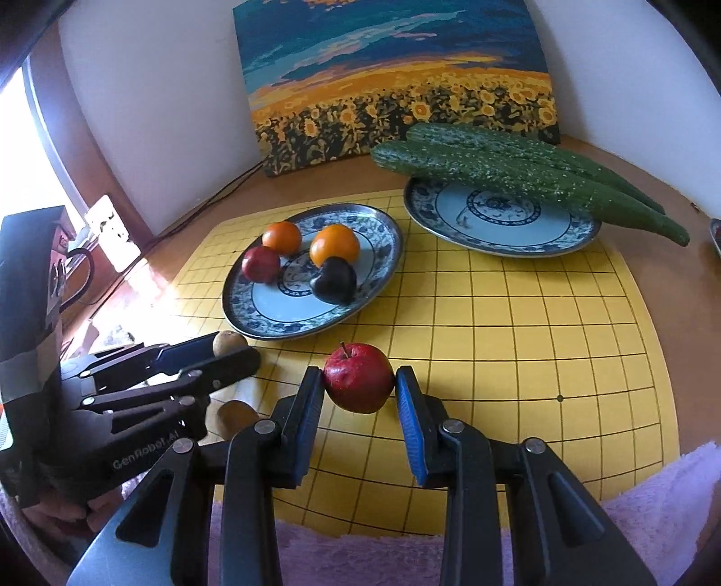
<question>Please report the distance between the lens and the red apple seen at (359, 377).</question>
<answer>107 millimetres</answer>
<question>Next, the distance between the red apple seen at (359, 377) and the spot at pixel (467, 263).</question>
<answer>119 millimetres</answer>
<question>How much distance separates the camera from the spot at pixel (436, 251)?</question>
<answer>196 millimetres</answer>
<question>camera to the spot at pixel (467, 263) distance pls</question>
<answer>181 millimetres</answer>
